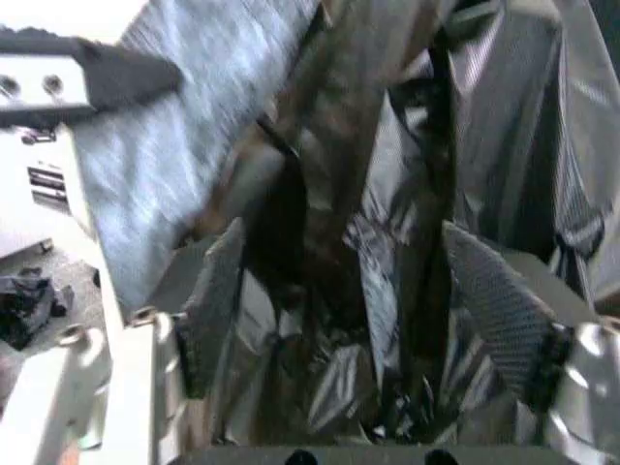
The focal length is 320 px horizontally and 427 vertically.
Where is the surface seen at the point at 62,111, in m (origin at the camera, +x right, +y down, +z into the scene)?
(-0.081, -0.031, 0.104)

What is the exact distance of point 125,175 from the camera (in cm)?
12.0

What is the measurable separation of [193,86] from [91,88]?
0.039 m

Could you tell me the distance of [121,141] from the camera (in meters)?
0.119

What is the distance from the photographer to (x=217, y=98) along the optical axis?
14.0cm

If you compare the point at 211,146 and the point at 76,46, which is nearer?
the point at 76,46

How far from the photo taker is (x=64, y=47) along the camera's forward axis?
4.03 inches

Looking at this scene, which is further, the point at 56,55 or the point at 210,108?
the point at 210,108

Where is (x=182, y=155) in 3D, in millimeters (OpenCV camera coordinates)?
(-52, -25, 132)

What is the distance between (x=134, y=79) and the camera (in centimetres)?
11.5

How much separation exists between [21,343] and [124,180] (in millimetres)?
945

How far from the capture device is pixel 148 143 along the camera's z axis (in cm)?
12.5

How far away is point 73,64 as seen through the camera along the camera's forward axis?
103mm

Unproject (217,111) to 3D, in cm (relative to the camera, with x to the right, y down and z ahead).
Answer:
(-4.0, -4.1, 14.0)

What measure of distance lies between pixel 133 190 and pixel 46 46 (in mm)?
42

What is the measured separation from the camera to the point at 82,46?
0.105m

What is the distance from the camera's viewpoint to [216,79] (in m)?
0.139

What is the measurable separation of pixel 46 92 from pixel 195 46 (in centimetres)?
5.5

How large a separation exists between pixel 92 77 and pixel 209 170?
1.89 inches
